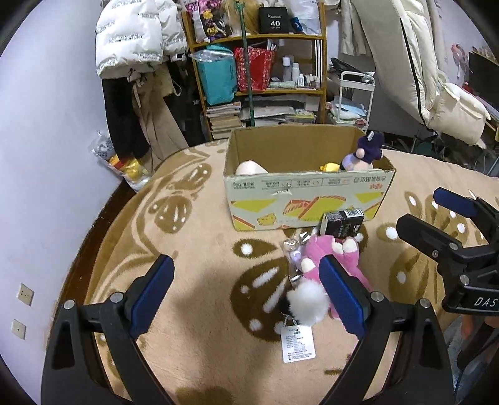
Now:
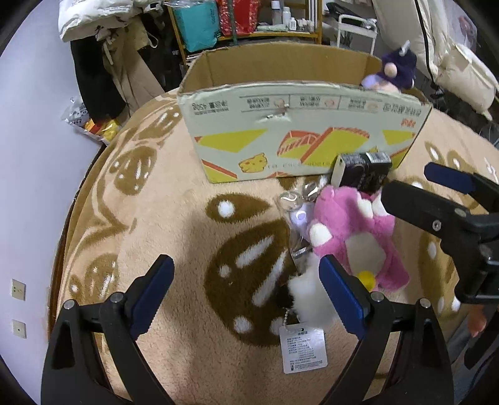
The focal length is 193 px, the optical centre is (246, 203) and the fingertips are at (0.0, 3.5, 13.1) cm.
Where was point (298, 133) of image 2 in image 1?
[296, 201]
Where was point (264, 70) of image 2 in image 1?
[276, 146]
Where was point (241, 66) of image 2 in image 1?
[259, 143]
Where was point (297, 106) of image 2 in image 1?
[295, 185]
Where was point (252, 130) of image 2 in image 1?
[267, 199]
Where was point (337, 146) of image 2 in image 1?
[323, 208]
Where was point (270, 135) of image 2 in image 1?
[279, 202]
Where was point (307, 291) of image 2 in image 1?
[299, 298]
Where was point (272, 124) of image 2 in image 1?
[280, 196]
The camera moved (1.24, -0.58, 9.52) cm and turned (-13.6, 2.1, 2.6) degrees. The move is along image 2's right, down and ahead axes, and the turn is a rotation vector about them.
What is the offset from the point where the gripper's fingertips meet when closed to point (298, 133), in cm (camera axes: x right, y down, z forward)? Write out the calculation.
Match in image 1: (296, 201)
Lens distortion: too large to triangulate
Estimated depth ≈ 15.0 cm
Right of the camera ≈ 4.3 cm
Down from the camera ≈ -5.8 cm
From the fingertips = (right, down, depth) − fingertips = (4.3, -5.8, 15.0) − (0.0, 3.5, 13.1) = (4.3, -9.3, 1.9) cm
Is that point where the fingertips would close? no
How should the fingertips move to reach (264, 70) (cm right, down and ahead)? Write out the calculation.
Match in image 1: (276, 146)
Lens distortion: too large to triangulate
Estimated depth ≈ 21.6 cm
Right of the camera ≈ 2.5 cm
Down from the camera ≈ -18.0 cm
From the fingertips = (right, down, depth) − fingertips = (2.5, -18.0, 21.6) − (0.0, 3.5, 13.1) = (2.5, -21.5, 8.5) cm
Is that point where the fingertips would close? no
